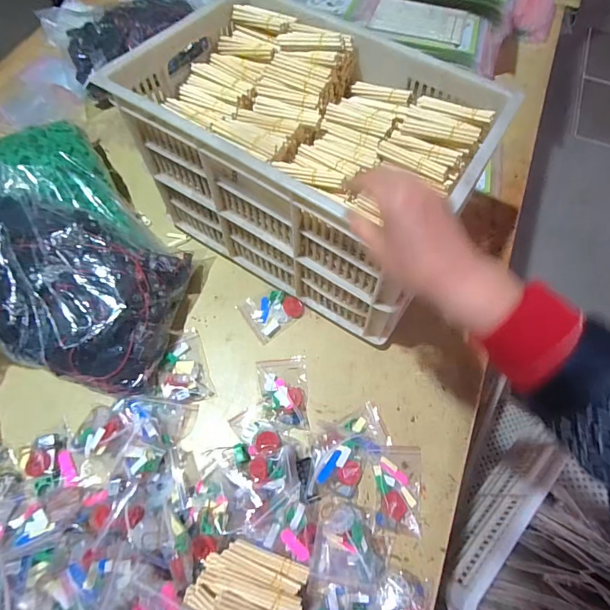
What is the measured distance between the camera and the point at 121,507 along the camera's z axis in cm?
50.3

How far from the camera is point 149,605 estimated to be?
0.443 meters

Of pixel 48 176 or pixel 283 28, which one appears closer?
pixel 283 28

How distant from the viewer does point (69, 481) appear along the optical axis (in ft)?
1.853

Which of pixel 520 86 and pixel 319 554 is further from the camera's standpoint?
pixel 520 86

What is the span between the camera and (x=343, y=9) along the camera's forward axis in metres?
0.913

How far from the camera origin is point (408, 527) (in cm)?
52.5

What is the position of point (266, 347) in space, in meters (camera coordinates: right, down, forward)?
(-0.060, 0.070, 0.635)

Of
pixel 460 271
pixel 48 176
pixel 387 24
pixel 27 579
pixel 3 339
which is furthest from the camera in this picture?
pixel 387 24

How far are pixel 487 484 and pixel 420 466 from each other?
432 millimetres

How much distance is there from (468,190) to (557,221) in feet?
4.846

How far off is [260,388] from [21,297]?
35.0 cm

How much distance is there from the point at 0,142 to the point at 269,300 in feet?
1.725

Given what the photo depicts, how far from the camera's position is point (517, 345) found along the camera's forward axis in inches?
10.75

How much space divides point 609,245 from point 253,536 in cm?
184.9

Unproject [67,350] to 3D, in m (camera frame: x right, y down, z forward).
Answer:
(-0.320, 0.062, 0.553)

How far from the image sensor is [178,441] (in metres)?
0.584

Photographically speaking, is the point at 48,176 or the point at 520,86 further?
the point at 520,86

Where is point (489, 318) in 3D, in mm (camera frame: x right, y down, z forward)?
(131, 10, 264)

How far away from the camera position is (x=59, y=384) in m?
0.614

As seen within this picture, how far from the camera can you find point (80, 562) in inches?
18.53

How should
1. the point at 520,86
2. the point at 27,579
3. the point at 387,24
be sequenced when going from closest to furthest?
the point at 27,579 → the point at 387,24 → the point at 520,86

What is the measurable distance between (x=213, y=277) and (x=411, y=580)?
541 mm
